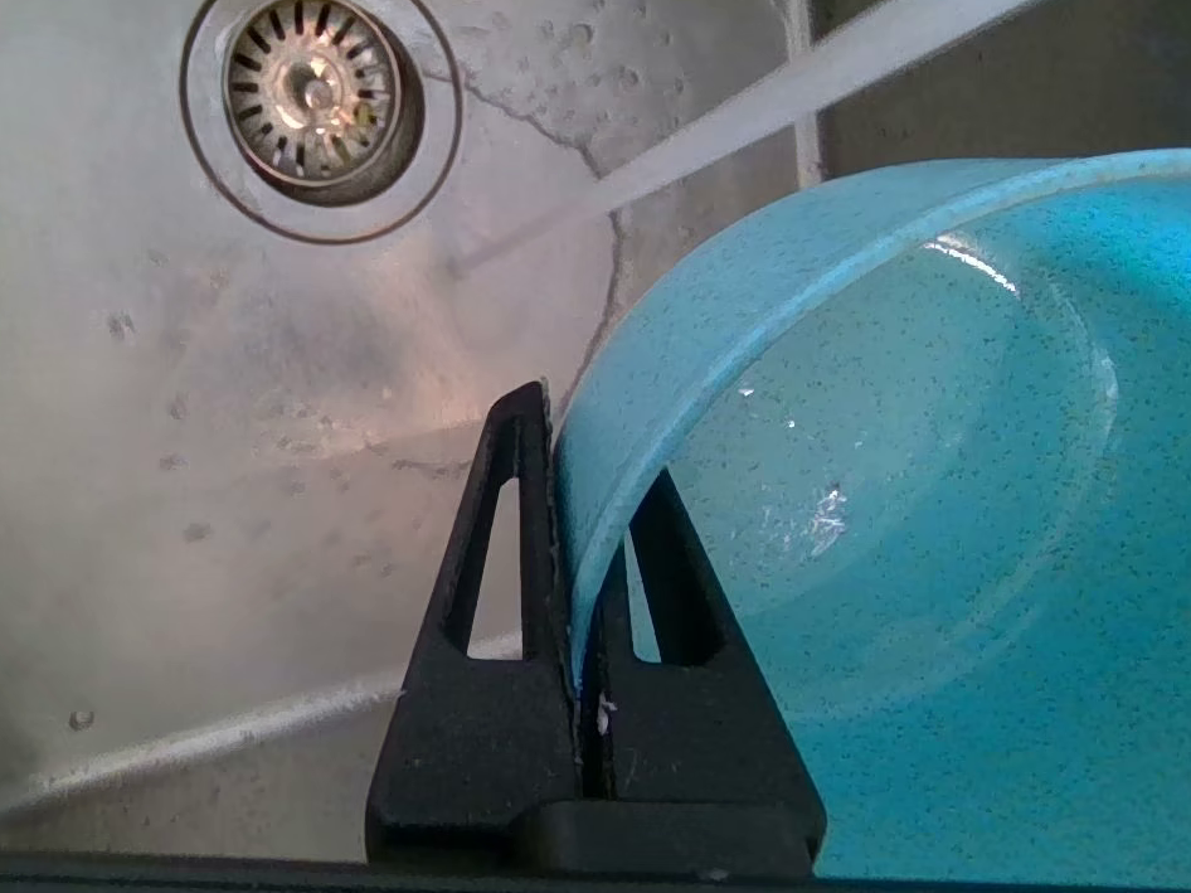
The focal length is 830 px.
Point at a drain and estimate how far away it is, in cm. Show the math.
Location: (316, 93)
Endpoints: (184, 114), (461, 114)
Apparent size = 461 - 184 = 277 px
Physical size ~ 12.3 cm
Distance from the camera = focal length * physical size / apparent size = 830 * 12.3 / 277 = 36.9 cm
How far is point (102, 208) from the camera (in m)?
0.343
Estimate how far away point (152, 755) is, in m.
0.376
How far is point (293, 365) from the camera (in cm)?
38.1
